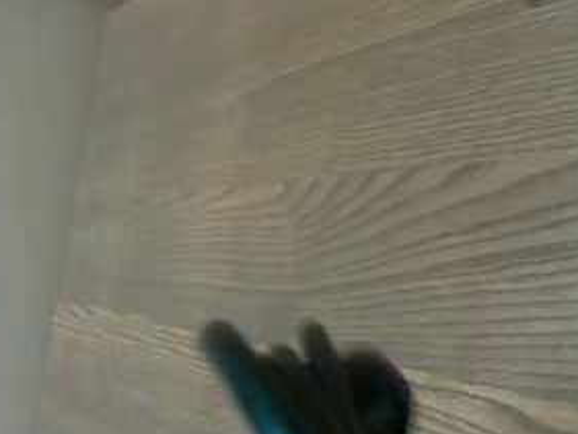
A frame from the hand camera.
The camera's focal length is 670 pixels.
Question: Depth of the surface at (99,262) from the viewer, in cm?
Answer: 78.8 centimeters

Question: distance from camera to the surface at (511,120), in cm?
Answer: 34.3 centimeters

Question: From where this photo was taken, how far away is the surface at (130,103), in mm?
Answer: 803 millimeters

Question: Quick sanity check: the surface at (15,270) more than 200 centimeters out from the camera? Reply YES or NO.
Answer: NO

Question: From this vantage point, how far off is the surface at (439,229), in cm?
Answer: 37.0 centimeters

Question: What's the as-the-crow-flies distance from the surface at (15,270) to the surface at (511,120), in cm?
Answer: 69.9 centimeters

